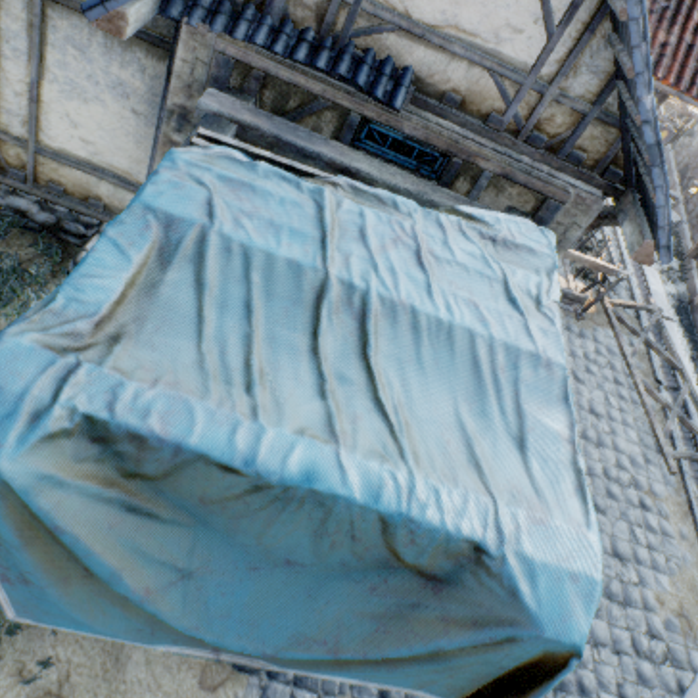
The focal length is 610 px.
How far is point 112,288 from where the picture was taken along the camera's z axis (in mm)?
3455

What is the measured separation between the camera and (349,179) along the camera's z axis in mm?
4709

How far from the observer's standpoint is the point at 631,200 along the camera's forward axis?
5.34 metres

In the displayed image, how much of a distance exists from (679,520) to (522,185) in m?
5.38

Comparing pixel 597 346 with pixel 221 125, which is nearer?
pixel 221 125

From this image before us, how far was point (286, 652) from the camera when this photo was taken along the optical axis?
3.65 metres

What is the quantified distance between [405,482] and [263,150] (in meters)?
2.73

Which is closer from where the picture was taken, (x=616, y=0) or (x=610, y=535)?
(x=616, y=0)

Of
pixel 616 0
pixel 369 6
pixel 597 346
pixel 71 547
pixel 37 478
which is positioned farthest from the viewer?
pixel 597 346

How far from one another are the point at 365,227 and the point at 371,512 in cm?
207

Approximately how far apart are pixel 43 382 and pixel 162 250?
1.12 metres

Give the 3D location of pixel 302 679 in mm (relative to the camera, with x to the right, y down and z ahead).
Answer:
(-348, 2657, 5679)

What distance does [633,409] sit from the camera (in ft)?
29.9

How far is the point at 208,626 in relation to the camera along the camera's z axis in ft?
11.8

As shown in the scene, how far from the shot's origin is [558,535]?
344cm

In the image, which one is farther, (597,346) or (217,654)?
(597,346)

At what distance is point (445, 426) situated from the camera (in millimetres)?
3768

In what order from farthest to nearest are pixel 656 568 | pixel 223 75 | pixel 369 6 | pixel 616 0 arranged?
pixel 656 568 → pixel 223 75 → pixel 369 6 → pixel 616 0

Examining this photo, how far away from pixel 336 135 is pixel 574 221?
2395mm

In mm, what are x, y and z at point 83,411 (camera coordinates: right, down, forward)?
(-1179, 249, 2956)

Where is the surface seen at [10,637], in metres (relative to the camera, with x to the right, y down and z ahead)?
(-2.46, 2.05, 5.19)

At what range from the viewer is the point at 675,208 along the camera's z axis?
21.5 metres

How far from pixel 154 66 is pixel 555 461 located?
4922 millimetres
